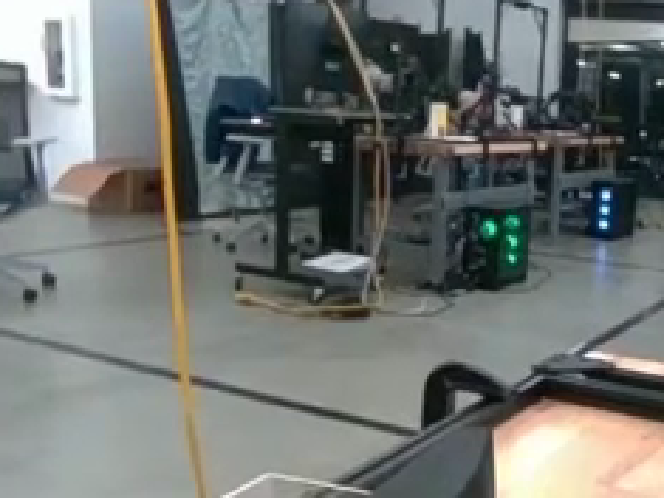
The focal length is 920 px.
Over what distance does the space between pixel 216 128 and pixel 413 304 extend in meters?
2.052

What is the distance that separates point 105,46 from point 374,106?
2.515 meters

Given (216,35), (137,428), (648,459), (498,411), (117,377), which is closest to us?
(648,459)

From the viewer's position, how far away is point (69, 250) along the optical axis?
18.651 feet

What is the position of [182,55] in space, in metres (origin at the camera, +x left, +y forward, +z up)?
(0.883, 6.213, 1.204)

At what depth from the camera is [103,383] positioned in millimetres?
3472

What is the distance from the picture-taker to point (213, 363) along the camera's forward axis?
146.71 inches

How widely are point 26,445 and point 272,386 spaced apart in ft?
2.781

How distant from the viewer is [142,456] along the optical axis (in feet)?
9.312

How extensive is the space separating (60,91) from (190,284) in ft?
7.146

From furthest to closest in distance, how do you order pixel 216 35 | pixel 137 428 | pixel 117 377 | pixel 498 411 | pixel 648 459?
pixel 216 35 > pixel 117 377 > pixel 137 428 > pixel 498 411 > pixel 648 459

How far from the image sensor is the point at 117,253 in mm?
5645

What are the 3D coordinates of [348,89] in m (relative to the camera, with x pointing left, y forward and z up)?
(-0.109, 4.857, 0.813)

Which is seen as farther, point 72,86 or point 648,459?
point 72,86

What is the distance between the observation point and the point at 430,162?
499.8 cm

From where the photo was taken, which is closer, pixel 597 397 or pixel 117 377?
pixel 597 397

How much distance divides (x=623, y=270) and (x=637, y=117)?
1108mm

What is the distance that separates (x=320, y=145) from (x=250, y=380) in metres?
1.812

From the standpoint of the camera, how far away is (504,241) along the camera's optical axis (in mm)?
5025

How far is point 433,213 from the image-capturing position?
4.949 meters

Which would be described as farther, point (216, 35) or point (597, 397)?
point (216, 35)

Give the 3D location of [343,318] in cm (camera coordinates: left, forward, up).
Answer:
(-6.8, 435.4, -32.3)

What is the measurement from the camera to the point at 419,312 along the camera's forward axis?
14.669 feet
